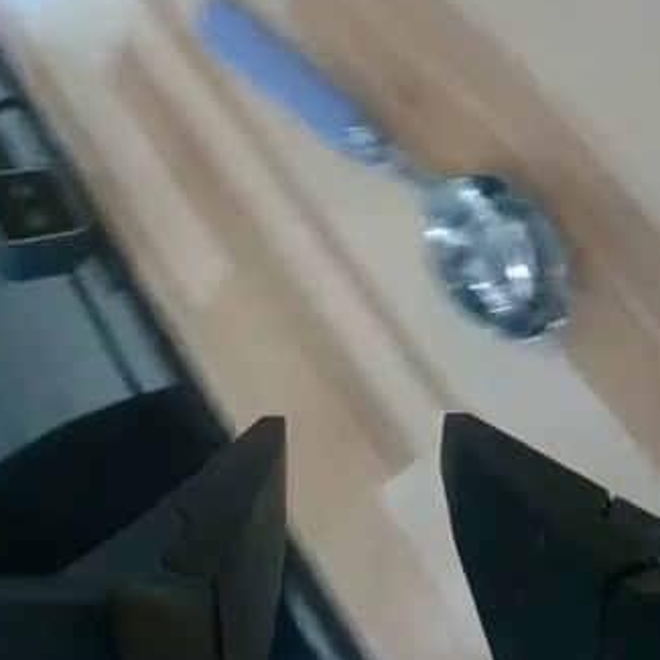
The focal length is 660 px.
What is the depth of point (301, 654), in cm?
27.3
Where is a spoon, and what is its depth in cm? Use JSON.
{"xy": [492, 242], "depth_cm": 16.1}
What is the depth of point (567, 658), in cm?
6.7
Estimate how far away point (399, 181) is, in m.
0.192
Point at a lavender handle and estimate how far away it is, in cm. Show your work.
Position in the image: (240, 37)
Endpoints: (264, 91), (298, 51)
Size in pixels = √((298 − 264)² + (91 − 51)²) = 52 px
Actual size ≈ 1.6 cm
Depth = focal length × actual size / size in pixels = 660 × 1.6 / 52 = 20.3 cm
